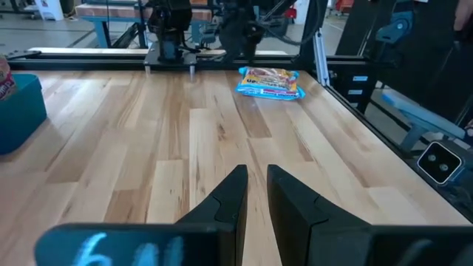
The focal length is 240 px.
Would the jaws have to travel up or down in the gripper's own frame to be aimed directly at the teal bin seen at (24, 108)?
Down

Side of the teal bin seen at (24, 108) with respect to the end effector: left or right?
Left

